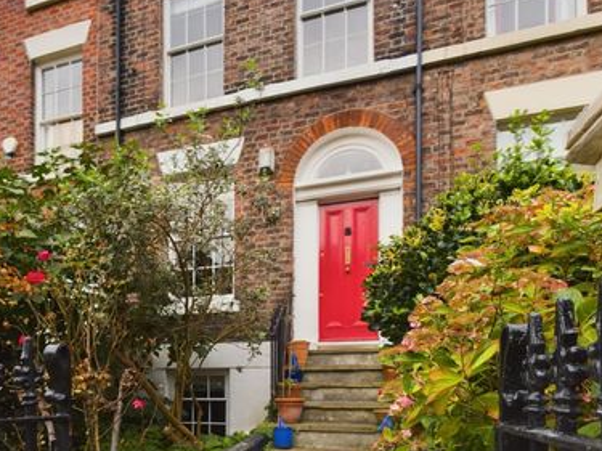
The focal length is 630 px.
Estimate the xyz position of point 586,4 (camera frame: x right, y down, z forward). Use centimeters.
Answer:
(315, -247, 726)

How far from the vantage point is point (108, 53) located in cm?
944

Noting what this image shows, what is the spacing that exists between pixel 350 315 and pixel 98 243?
149 inches

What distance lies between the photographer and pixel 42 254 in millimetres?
4937

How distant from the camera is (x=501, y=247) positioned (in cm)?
295

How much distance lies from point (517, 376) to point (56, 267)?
14.7ft

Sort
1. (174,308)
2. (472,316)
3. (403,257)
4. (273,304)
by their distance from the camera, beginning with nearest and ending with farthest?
1. (472,316)
2. (403,257)
3. (174,308)
4. (273,304)

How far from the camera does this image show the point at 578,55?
718 centimetres

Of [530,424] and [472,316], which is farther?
[472,316]

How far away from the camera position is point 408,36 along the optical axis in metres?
7.85

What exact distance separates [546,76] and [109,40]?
20.4 feet

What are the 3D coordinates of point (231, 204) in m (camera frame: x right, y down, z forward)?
(-0.94, -0.28, 8.37)

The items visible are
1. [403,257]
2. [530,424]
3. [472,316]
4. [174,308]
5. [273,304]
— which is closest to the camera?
[530,424]

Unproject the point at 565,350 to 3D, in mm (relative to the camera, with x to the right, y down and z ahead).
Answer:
(452, 214, 1154)

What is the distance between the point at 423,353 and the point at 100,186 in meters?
3.80

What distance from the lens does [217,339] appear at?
6.69m

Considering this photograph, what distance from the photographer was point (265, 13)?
28.0ft

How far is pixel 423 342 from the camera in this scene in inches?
101

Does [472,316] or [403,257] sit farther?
[403,257]

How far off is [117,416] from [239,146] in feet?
16.0

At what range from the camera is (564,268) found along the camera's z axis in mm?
2780

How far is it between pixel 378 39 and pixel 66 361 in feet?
22.9

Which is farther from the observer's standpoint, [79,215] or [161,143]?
[161,143]
